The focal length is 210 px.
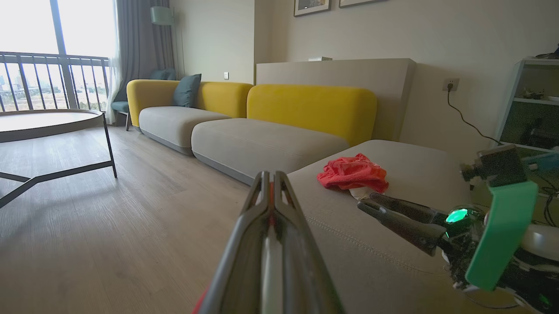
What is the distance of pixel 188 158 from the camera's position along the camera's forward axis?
5.913ft

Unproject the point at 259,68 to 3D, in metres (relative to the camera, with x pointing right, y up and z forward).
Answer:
(-0.188, 0.824, 2.158)

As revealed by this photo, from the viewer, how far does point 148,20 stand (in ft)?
9.231

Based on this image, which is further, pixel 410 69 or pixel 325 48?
pixel 325 48

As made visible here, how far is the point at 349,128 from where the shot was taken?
4.453 feet

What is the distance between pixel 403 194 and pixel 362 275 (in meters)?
0.277

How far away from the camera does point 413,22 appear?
1.467m

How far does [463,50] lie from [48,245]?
2426 mm

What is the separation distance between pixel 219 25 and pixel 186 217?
88.85 inches

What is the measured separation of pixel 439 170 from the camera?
804mm

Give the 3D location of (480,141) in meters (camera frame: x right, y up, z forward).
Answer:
(1.335, 0.056, 1.362)

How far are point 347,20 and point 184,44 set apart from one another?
2.337 metres

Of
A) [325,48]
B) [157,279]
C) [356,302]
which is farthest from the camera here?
[325,48]

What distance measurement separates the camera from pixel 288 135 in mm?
1235

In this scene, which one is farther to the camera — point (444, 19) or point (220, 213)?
point (444, 19)

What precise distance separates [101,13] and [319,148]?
3.367 m

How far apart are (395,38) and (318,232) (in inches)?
65.31

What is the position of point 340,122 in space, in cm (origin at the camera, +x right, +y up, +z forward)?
(40.5, 17.5, 138.5)

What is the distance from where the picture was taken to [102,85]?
9.222 ft

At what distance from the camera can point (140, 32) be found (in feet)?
9.144

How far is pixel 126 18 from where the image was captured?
263.1 centimetres

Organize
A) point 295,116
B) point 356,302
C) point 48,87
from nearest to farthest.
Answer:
point 356,302
point 295,116
point 48,87

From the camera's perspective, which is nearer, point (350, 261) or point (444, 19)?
point (350, 261)
